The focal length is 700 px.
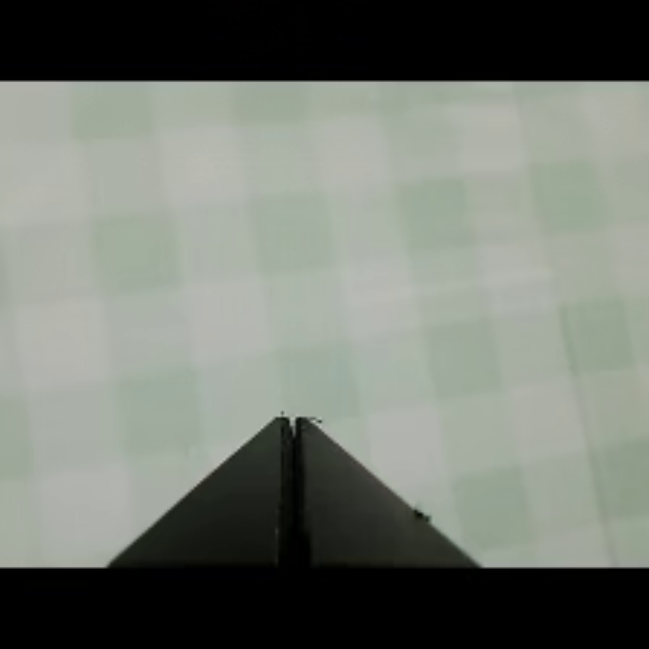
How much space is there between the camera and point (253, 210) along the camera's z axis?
344mm

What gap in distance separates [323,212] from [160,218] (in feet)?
0.26

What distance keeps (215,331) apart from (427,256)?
0.12 m

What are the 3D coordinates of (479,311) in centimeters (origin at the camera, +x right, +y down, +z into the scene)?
(9.2, -1.3, 36.1)

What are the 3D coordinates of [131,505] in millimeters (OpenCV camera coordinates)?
(-78, 78, 317)

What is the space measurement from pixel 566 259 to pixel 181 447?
0.737ft

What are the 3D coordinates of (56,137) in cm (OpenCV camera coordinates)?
(-11.7, -9.4, 33.0)

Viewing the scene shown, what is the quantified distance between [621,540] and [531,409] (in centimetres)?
8.3

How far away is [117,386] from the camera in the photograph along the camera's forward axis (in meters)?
0.32

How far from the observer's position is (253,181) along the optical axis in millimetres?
345

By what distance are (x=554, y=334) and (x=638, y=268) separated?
6.5 centimetres

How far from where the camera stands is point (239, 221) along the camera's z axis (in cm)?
34.2

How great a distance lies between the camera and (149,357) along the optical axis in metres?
0.33

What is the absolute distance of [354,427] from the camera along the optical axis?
34.2cm

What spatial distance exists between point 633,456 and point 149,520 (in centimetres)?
25.1

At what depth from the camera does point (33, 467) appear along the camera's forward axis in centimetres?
31.1

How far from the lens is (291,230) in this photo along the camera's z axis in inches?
13.63

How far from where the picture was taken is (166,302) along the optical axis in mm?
331
